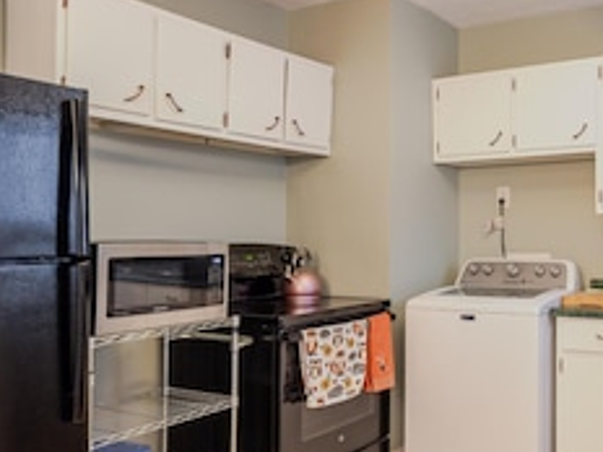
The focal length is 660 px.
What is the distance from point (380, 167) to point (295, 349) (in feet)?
3.47

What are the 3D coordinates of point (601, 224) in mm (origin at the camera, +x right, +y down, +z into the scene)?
(1590, -6, 3232)

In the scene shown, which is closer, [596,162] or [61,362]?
[61,362]

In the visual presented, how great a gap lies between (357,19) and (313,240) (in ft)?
3.90

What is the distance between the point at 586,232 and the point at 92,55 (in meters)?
2.40

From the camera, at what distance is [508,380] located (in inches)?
114

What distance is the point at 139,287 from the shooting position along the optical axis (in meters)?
2.52

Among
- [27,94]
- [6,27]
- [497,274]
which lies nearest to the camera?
[27,94]

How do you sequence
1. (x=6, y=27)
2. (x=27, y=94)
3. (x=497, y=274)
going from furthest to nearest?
(x=497, y=274)
(x=6, y=27)
(x=27, y=94)

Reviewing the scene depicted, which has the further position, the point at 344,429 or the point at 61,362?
the point at 344,429

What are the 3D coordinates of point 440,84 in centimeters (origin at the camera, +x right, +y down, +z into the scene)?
(79, -78, 356)

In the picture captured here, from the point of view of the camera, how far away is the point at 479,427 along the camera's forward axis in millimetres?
3002

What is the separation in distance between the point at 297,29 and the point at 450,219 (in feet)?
4.44

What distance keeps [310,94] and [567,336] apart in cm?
175

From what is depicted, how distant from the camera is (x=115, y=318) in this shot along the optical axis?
7.99 feet

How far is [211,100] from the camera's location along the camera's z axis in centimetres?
302

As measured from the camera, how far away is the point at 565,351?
9.36ft

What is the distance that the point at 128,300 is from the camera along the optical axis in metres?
2.48

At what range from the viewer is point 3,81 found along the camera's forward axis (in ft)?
6.38

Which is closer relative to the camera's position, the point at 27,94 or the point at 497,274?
the point at 27,94

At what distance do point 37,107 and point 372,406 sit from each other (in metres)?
1.98

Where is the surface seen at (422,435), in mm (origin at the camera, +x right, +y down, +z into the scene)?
(613, 1019, 3211)

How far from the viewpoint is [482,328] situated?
3.00 m
